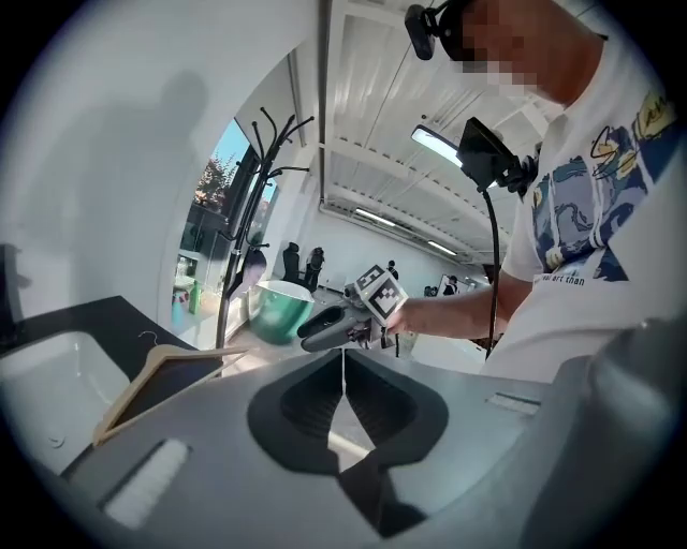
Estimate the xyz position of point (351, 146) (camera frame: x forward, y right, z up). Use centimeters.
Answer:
(208.0, 11.9, 188.7)

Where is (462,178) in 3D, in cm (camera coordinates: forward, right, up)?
(189.8, 175.9, 138.8)

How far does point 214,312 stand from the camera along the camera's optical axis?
39.87 inches

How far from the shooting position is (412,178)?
2253 mm

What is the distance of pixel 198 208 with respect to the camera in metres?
0.842

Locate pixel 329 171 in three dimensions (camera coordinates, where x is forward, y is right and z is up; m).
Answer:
(2.872, -0.286, 1.976)

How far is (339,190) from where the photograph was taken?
3.771 meters

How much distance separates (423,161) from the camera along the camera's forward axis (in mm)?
1927

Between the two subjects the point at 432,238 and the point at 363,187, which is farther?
the point at 432,238

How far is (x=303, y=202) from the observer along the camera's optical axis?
2.939m

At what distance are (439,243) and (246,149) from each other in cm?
493.4

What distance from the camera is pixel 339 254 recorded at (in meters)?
4.477

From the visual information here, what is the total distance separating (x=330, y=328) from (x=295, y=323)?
4.428 ft

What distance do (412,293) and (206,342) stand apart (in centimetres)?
482.9

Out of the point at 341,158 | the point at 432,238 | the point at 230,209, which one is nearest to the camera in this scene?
the point at 230,209

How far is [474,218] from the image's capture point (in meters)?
2.471

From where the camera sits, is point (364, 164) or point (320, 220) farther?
point (320, 220)

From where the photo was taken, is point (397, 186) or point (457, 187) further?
point (397, 186)

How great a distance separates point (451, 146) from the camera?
1162 mm

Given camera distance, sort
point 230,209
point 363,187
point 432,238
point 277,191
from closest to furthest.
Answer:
point 230,209 < point 277,191 < point 363,187 < point 432,238

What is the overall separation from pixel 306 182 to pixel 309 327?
3156mm

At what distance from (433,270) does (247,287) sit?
5.129 m

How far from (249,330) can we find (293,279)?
141.4cm
